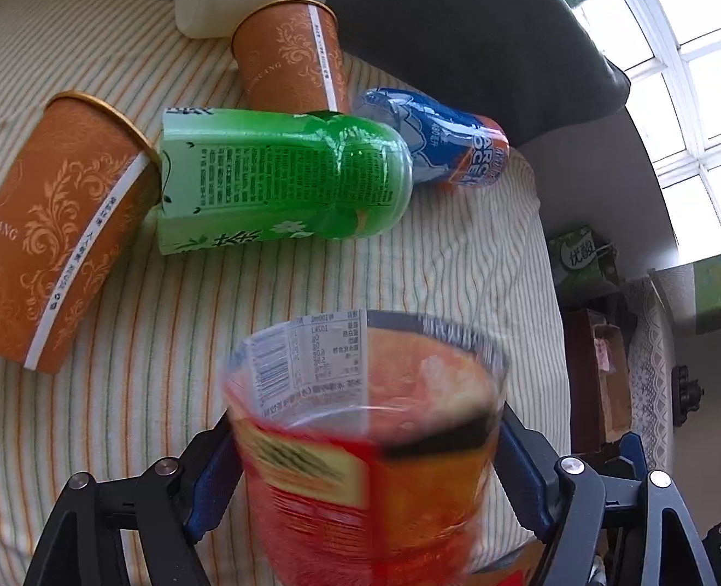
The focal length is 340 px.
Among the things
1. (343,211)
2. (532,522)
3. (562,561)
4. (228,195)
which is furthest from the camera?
(343,211)

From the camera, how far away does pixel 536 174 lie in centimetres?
47.5

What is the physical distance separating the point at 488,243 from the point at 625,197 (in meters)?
0.454

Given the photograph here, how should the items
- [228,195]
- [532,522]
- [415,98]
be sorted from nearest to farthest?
1. [532,522]
2. [228,195]
3. [415,98]

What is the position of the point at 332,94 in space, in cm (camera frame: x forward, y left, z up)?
(15.4, 1.5, 10.3)

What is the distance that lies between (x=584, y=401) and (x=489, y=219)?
0.505 m

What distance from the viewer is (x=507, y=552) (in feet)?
0.668

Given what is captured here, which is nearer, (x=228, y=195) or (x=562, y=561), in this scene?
(x=562, y=561)

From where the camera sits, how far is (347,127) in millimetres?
143

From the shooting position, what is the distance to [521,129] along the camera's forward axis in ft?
1.267

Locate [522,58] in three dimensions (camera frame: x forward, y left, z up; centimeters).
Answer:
(27.6, -17.8, 26.5)

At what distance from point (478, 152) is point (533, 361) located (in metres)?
0.189

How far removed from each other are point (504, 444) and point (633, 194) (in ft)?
2.117

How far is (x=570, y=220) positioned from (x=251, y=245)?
2.132 ft

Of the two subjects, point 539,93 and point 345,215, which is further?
point 539,93

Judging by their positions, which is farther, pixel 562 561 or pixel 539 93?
pixel 539 93

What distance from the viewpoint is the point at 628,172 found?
41.3cm

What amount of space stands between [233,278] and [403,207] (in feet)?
0.296

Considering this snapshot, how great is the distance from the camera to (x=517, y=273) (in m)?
0.293

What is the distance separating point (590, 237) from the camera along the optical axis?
565mm

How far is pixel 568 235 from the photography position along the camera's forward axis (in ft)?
1.993

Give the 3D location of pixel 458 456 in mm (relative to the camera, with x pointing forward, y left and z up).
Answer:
(66, -22, -36)

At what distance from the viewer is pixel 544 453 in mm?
74
